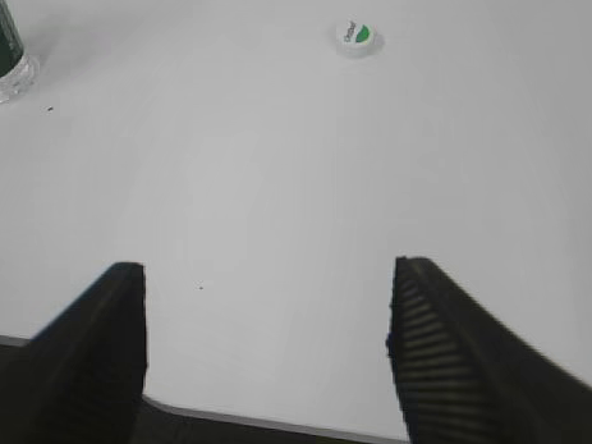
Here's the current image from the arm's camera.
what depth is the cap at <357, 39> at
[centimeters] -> 48.5
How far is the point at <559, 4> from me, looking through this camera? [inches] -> 20.5
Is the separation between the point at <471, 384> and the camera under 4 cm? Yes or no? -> No.
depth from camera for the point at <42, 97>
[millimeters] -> 440
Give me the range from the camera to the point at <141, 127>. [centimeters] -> 43.3
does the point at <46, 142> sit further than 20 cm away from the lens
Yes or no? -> Yes.
